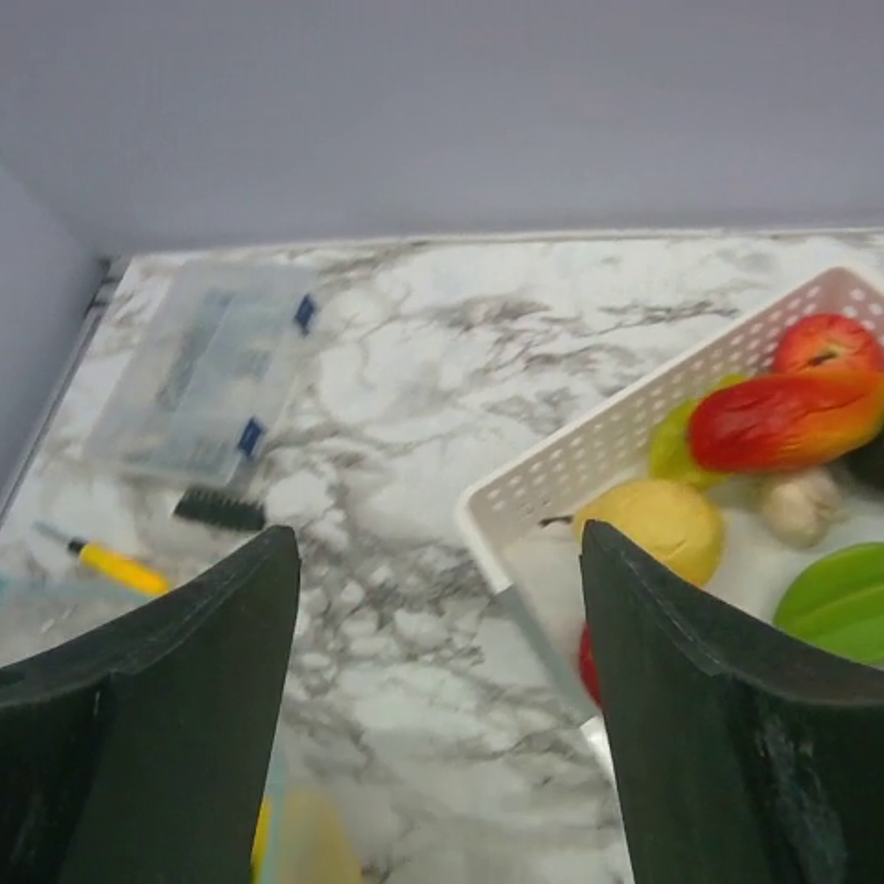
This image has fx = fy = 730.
* **the pale mushroom seen at [794, 498] width, estimated:** 4.4 cm
* **the pale mushroom seen at [794, 498] depth value:** 41.6 cm
* **camera range to the short black brush seen at [207, 507]:** 55.4 cm
